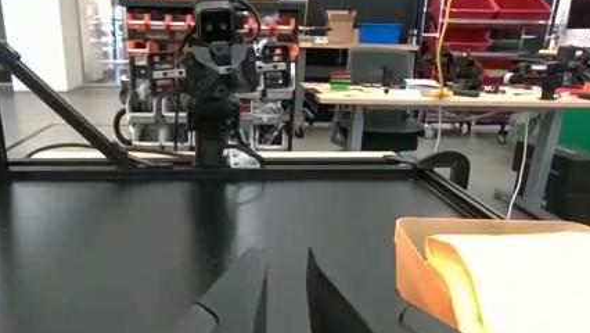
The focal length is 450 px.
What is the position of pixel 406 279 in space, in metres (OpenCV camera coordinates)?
(0.098, 0.101, 0.410)

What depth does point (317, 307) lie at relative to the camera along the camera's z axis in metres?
0.092

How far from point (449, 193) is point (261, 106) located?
1.652 metres

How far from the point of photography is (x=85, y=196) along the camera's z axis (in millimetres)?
636

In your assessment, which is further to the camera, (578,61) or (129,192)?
(578,61)

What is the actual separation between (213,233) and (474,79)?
226.5 cm

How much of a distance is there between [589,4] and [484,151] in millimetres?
1233

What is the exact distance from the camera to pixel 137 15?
2185 mm

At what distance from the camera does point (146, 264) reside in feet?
1.513

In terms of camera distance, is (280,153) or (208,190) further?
(280,153)

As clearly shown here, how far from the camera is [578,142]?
2.661 metres

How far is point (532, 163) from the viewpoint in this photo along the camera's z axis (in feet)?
8.948

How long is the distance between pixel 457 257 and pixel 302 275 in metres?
0.169

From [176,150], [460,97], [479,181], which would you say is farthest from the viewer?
[479,181]

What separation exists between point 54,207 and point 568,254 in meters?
0.584

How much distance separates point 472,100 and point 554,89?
446mm

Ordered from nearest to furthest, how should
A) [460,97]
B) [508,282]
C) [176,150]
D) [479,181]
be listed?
[508,282] < [176,150] < [460,97] < [479,181]

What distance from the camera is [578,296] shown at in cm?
30.6

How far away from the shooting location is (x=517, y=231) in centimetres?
45.1

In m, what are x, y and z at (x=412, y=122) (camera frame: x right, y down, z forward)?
(0.741, -0.277, 3.019)

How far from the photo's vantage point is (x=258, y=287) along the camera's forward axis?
8.0 centimetres

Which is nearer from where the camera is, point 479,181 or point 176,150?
point 176,150

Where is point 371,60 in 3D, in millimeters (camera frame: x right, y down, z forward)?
(467, -658, 2911)
